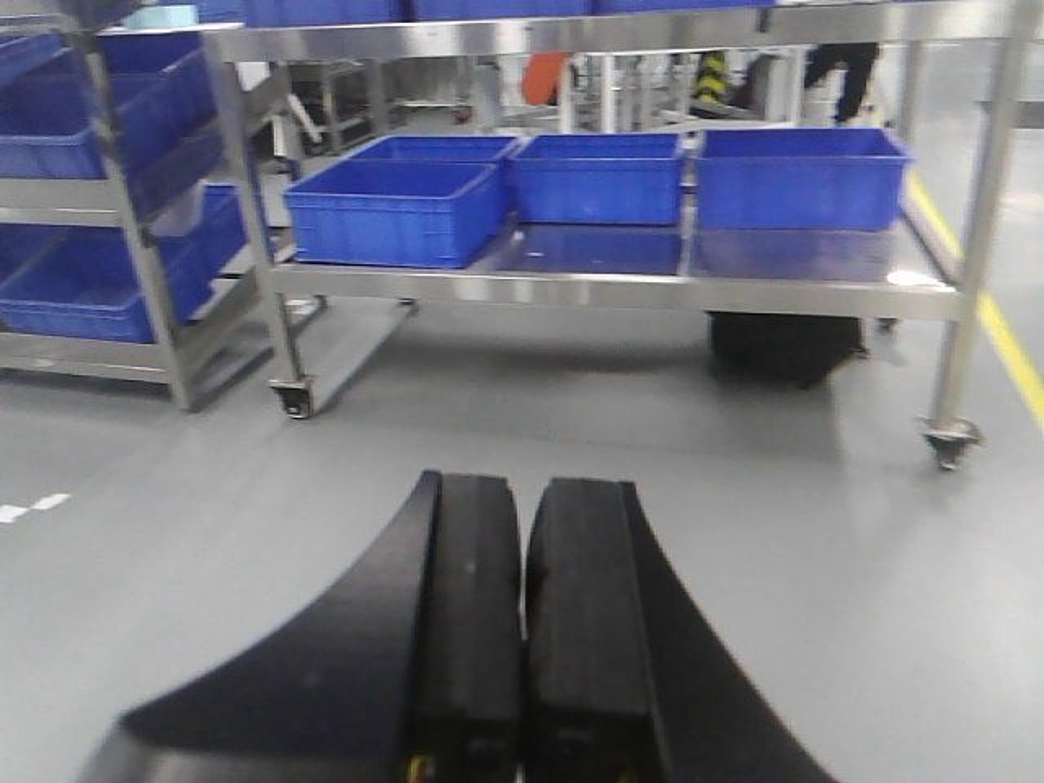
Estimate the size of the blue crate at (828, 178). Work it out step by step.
Actual size ≈ 43.2 cm
Opposite edges: (697, 178), (902, 178)
Size in the image = 902 − 697 = 205 px
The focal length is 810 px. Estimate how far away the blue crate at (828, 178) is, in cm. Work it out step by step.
Depth = focal length × actual size ÷ size in the image = 810 × 43.2 ÷ 205 = 170.7 cm
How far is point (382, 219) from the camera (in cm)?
182.9
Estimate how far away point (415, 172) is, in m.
2.186
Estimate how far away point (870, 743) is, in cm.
108.4
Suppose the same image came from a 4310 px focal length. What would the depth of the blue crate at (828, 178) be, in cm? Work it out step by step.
Depth = focal length × actual size ÷ size in the image = 4310 × 43.2 ÷ 205 = 908.3 cm
